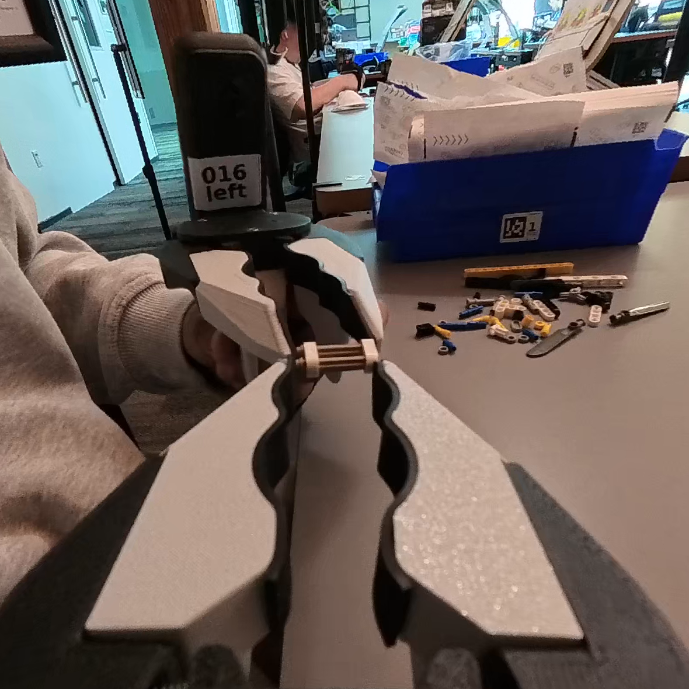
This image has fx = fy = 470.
Tell me how far into the scene the spot at x=682, y=491 sits, measured from the camera. In millimetres, please. Answer: around 235 mm
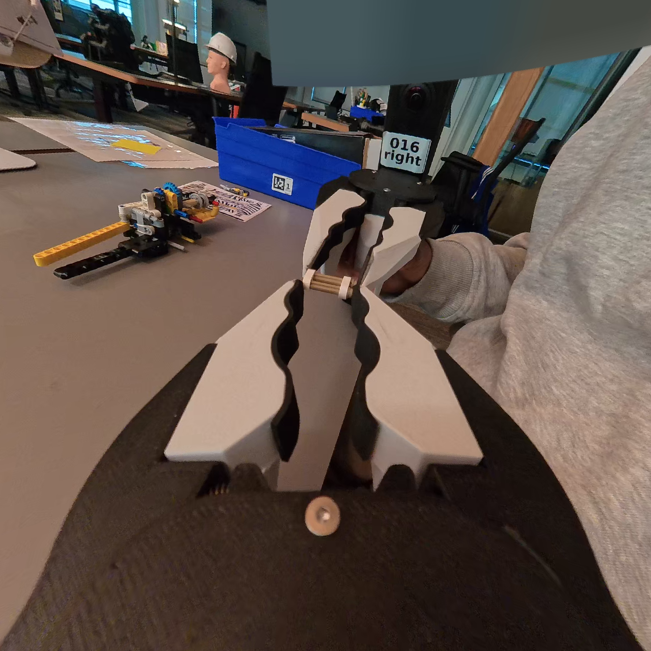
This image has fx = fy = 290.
Tell me how far into the scene the spot at x=446, y=100 sits, measured from the camera. In millimetres, please. Answer: around 199 mm
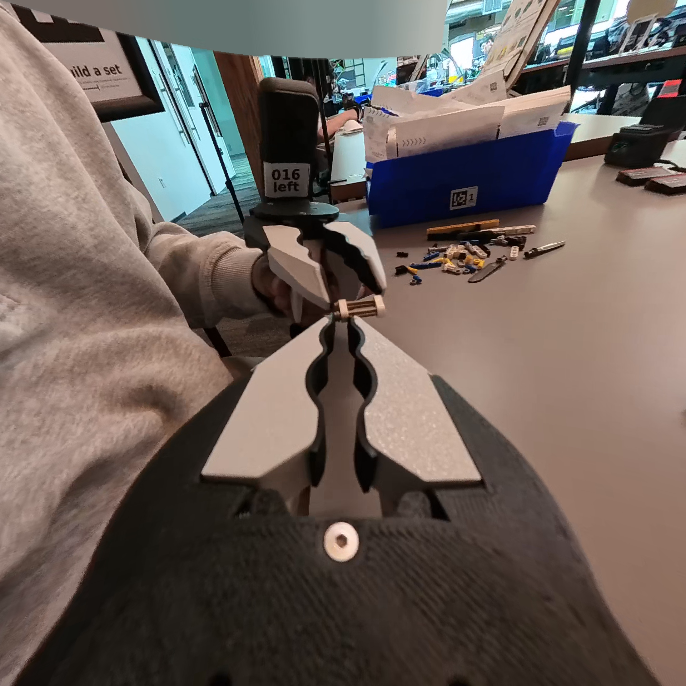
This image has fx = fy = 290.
Tell me how far into the scene the spot at x=131, y=148 sits, measured from the camera. In millimetres, please. Answer: around 3244 mm
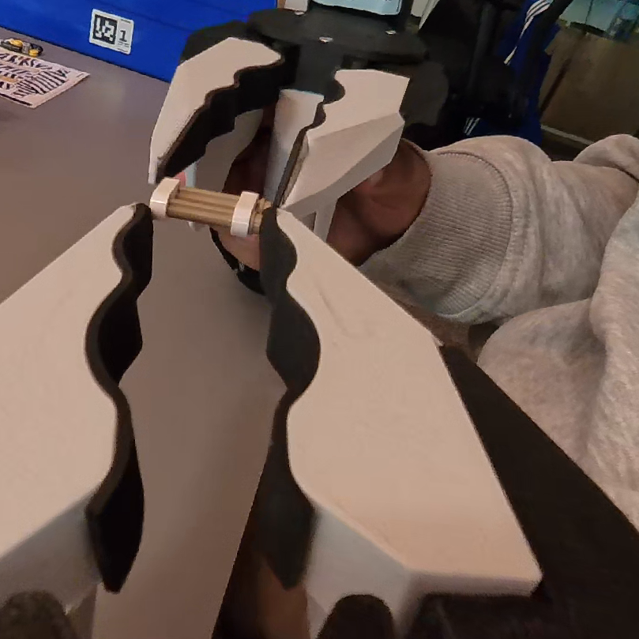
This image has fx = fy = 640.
Tell me how far into the scene the spot at x=220, y=546 sits, measured from the camera. In millimetres, please. Answer: around 205 mm
